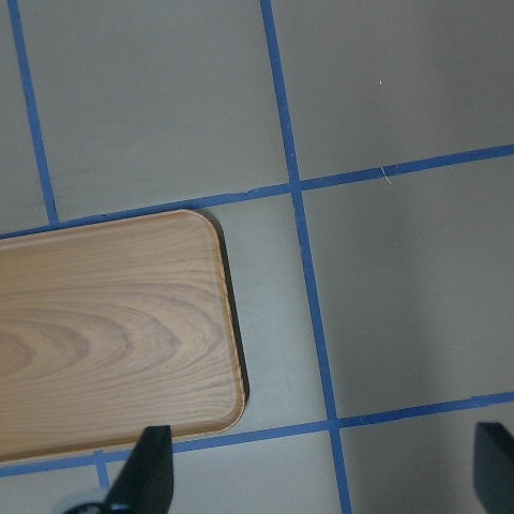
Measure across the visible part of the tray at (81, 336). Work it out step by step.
True span ≈ 22.4 cm
Edges: (66, 229), (101, 446)
Apparent span = √((101 − 66)² + (446 − 229)²) = 220 px
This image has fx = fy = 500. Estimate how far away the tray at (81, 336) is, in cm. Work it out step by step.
Depth = focal length × true span ÷ apparent span = 500 × 22.4 ÷ 220 = 50.9 cm
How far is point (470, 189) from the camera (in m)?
0.480
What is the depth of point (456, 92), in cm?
47.4
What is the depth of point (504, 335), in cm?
48.9
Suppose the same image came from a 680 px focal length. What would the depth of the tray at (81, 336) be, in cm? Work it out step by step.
Depth = focal length × true span ÷ apparent span = 680 × 22.4 ÷ 220 = 69.2 cm
